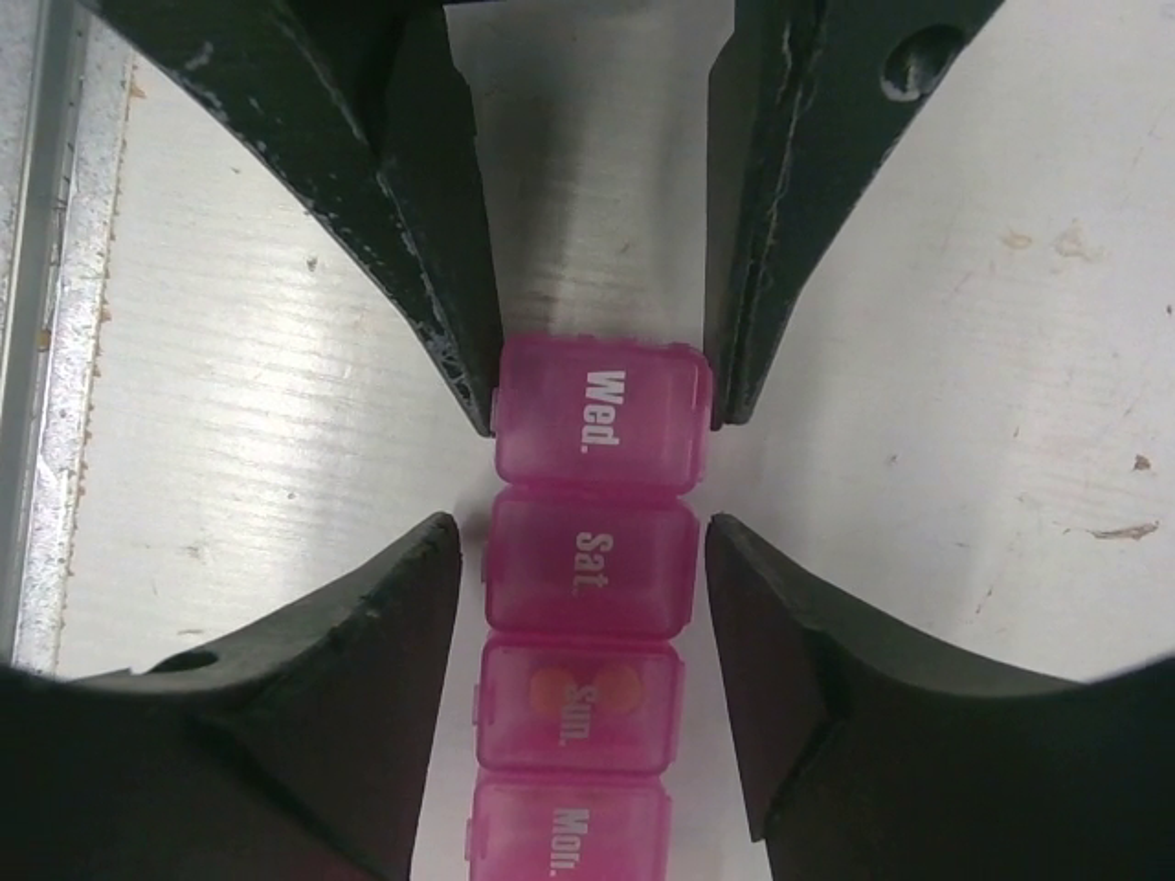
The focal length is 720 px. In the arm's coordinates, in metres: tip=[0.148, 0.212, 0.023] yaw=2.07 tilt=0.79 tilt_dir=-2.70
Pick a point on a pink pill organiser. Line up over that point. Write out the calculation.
Pink pill organiser: at (577, 564)
Going straight down, the gripper lands at: (583, 530)
Gap right in the image ≈ -0.002 m
Gap up in the image ≈ -0.004 m
Image right, in the arm's axes = (cos(yaw), sin(yaw)) = (cos(2.07), sin(2.07)) = (-0.479, 0.878)
Image up, in the arm's axes = (-sin(yaw), cos(yaw)) = (-0.878, -0.479)
Move = gap right · image right + gap up · image up = -0.002 · (-0.479, 0.878) + (-0.004) · (-0.878, -0.479) = (0.004, 0.000) m
New position = tip + move = (0.148, 0.212) + (0.004, 0.000) = (0.152, 0.212) m
Distance to move = √(0.004² + 0.000²) = 0.004 m
Lined up before moving (within 0.02 m)? 0.004 < 0.02, so yes
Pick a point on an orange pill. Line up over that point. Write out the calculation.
Orange pill: at (617, 683)
Going straight down, the gripper lands at: (583, 530)
Gap right in the image ≈ 0.006 m
Gap up in the image ≈ -0.027 m
Image right, in the arm's axes = (cos(yaw), sin(yaw)) = (cos(2.07), sin(2.07)) = (-0.479, 0.878)
Image up, in the arm's axes = (-sin(yaw), cos(yaw)) = (-0.878, -0.479)
Move = gap right · image right + gap up · image up = 0.006 · (-0.479, 0.878) + (-0.027) · (-0.878, -0.479) = (0.021, 0.018) m
New position = tip + move = (0.148, 0.212) + (0.021, 0.018) = (0.169, 0.230) m
Distance to move = √(0.021² + 0.018²) = 0.028 m
Lined up before moving (within 0.02 m)? 0.028 ≥ 0.02, so no
